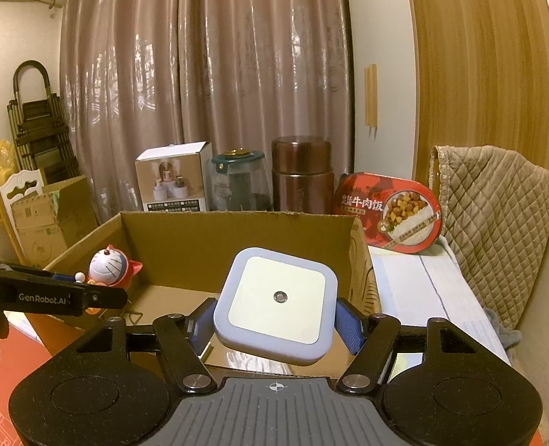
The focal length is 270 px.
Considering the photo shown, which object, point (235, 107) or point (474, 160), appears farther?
point (235, 107)

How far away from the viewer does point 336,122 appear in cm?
128.2

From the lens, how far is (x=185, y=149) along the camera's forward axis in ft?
1.62

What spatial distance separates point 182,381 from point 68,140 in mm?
2137

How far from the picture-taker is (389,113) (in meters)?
0.67

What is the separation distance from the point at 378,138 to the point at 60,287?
0.90 metres

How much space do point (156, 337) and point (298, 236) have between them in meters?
0.25

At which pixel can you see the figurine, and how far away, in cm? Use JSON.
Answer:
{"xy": [108, 268], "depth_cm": 20.7}

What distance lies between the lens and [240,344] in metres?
0.11

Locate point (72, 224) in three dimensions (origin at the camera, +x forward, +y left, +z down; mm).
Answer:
(954, 882, -8)

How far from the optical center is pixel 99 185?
61.07 inches

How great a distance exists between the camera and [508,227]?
47.2 cm

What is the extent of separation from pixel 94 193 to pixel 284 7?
64.38 inches

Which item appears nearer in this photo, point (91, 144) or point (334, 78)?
point (334, 78)

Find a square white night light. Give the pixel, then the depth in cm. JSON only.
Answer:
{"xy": [277, 304], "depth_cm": 12.8}

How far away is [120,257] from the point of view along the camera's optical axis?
22.1cm

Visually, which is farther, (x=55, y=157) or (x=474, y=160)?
(x=55, y=157)

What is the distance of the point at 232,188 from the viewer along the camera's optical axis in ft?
1.61

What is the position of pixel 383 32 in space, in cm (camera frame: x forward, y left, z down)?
(60.6, -31.3, -56.3)
